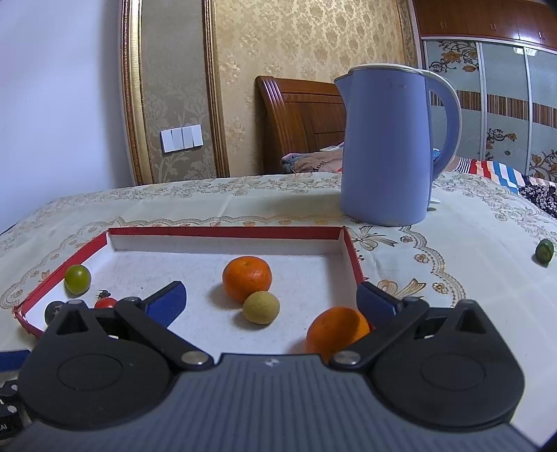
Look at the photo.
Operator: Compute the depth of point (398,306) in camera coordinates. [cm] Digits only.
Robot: 8.5
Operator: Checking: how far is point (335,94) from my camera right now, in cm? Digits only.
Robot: 143.2
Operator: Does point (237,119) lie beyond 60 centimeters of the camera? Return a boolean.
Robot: true
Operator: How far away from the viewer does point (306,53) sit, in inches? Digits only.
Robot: 50.7
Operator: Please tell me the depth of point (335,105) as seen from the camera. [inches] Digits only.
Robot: 56.1
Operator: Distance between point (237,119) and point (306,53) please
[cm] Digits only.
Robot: 64.9
